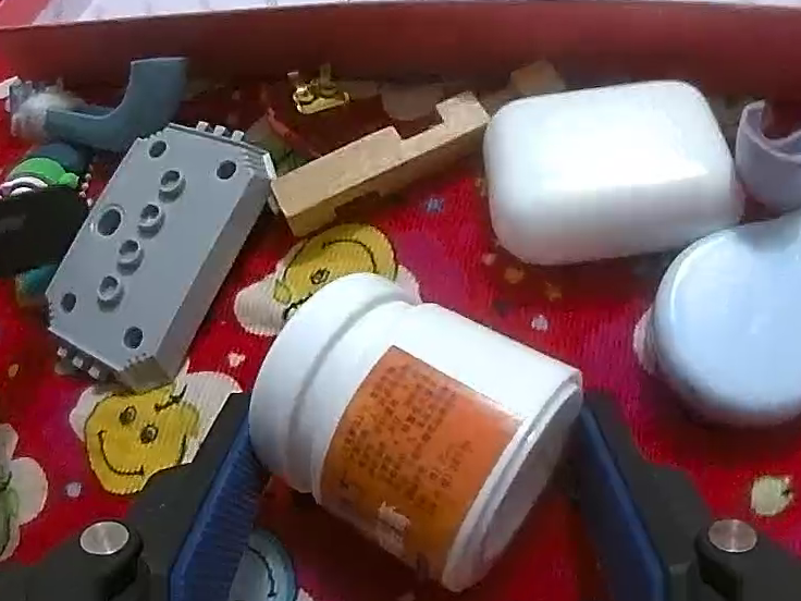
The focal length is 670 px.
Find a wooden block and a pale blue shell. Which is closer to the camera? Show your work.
Wooden block: at (380, 159), depth ≈ 15.4 cm
Pale blue shell: at (793, 311), depth ≈ 11.3 cm
Depths: 11.3 < 15.4
Closer to the camera: pale blue shell
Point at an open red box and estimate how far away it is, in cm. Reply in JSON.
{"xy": [423, 39], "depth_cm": 16.4}
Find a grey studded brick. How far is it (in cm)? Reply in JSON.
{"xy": [157, 257], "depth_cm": 14.5}
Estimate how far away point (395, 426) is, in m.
0.09
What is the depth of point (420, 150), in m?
0.15
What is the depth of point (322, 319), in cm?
10.1
